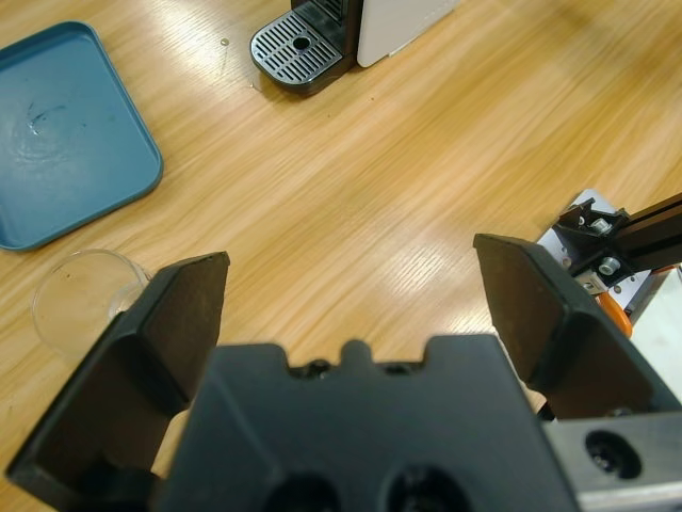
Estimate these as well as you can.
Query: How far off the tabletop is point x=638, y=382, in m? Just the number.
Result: 0.248
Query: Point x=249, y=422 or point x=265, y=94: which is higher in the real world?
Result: point x=249, y=422
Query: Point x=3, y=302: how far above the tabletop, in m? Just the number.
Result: 0.000
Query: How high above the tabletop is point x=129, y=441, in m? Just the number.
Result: 0.223
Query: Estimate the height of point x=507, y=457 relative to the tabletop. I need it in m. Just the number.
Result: 0.261
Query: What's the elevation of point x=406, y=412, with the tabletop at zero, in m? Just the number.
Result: 0.255
